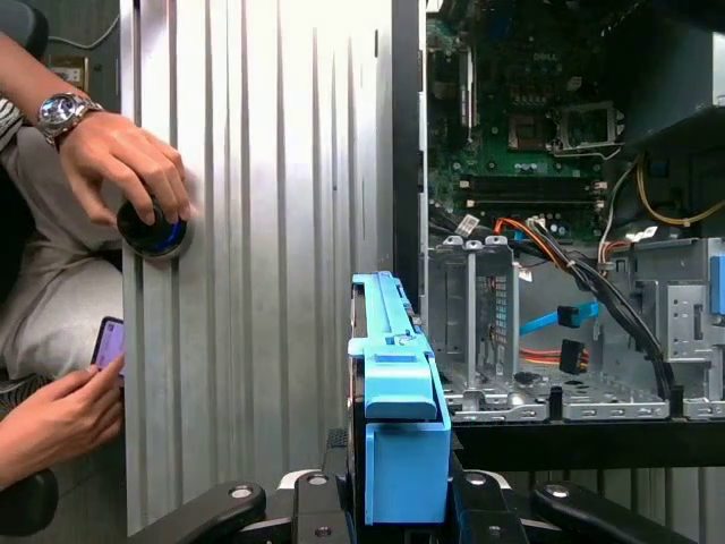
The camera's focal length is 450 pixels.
From the camera, how far is the disk near (x=395, y=397) in metres? Tell me briefly.
Its depth is about 0.102 metres.
By what amount is the tabletop near (x=262, y=227) deeper than the case near (x=410, y=170) in metres? Tell me briefly.
Estimated 0.173 metres.
Which has more distance from the camera: pixel (x=42, y=333) or pixel (x=690, y=195)? Tell me briefly.
Pixel (x=42, y=333), it's more distant.
What's the range from the camera to pixel (x=271, y=95) in metres? Tell me briefly.
Roughly 0.505 metres.
What distance separates pixel (x=195, y=232) from the camera in metres? Tell me briefly.
Looks like 0.500 metres.
closer to camera: pixel (x=660, y=445) or pixel (x=655, y=56)? Tell me briefly.
Pixel (x=660, y=445) is nearer the lens.
Quick check: how far is the case near (x=410, y=170) from the disk near (x=395, y=397) in metres? Tell me briefly.
Roughly 0.252 metres.
